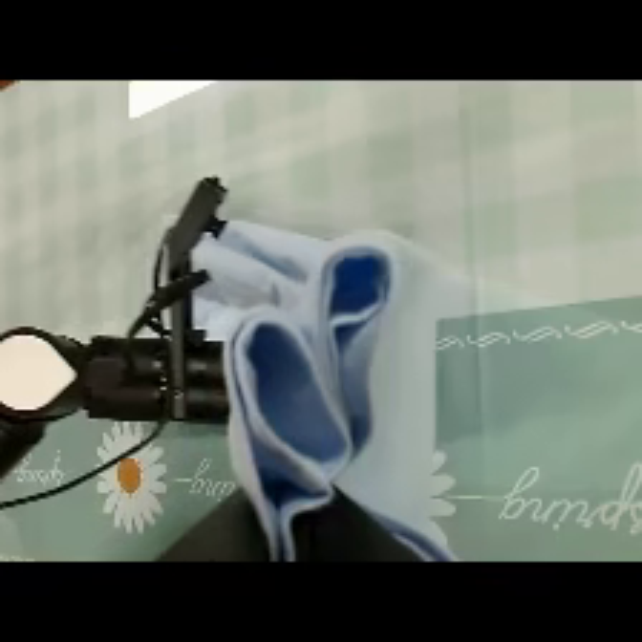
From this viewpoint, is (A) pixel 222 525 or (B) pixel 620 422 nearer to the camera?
(A) pixel 222 525

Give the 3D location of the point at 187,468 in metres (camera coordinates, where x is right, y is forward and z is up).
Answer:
(-0.090, 0.653, -0.111)

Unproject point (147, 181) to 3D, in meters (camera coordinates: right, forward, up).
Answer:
(-0.138, 0.694, 0.185)

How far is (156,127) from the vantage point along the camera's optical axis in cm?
68.7

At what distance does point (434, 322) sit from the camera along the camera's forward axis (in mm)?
495

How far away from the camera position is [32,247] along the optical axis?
0.823 metres

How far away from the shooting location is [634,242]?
0.415m

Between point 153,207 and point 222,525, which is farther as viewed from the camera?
point 153,207

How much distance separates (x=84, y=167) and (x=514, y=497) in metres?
0.585

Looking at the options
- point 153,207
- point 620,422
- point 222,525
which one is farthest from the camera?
point 153,207

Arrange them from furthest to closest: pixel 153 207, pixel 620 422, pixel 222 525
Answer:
pixel 153 207
pixel 620 422
pixel 222 525

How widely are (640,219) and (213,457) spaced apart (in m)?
0.406

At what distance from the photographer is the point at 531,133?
17.86 inches

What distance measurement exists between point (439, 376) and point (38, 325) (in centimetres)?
53.1

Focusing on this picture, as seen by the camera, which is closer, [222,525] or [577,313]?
[222,525]

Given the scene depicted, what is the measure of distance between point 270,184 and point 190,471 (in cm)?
28.7

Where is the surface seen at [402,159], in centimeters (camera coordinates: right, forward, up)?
(9.7, 51.2, 15.4)

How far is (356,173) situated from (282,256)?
95 mm

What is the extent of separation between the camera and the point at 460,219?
48.4cm

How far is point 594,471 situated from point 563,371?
68 mm

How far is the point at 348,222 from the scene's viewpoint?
0.542m

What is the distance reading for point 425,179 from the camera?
1.641 feet

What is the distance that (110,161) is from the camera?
732 mm
